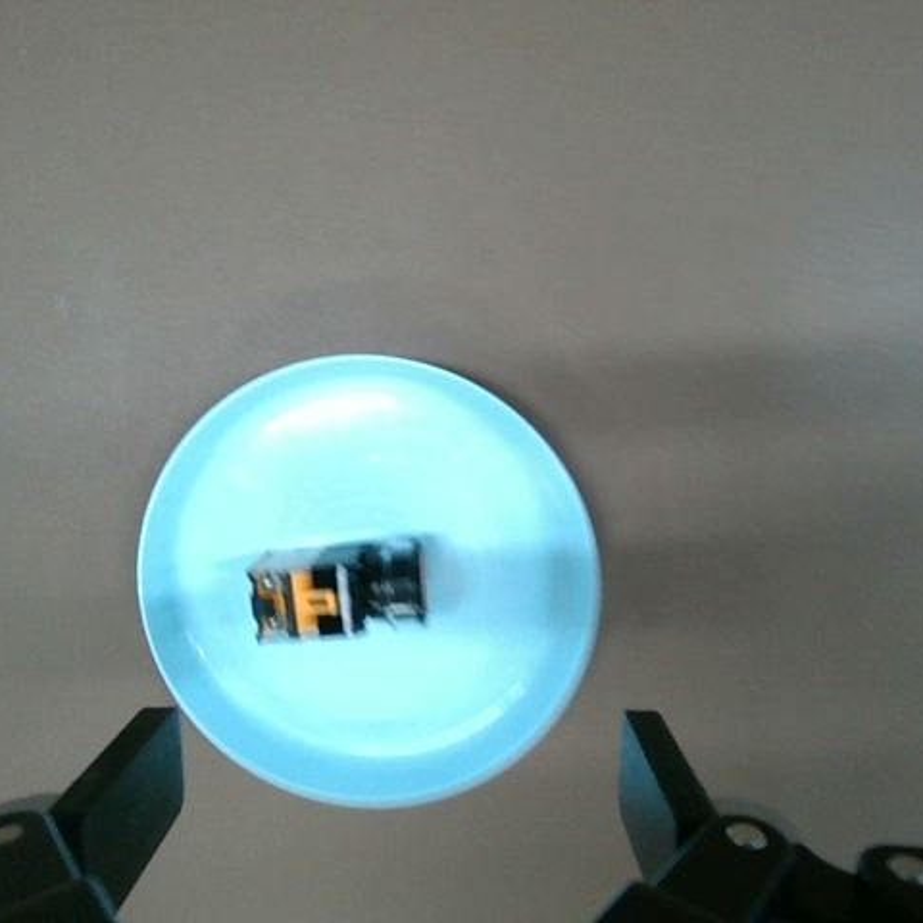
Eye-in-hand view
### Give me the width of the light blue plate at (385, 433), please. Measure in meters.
0.187 meters

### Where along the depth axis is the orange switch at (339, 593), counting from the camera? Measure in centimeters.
28.1 centimeters

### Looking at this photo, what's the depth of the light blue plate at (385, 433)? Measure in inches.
11.8 inches

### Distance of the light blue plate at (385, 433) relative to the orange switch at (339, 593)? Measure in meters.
0.066 meters

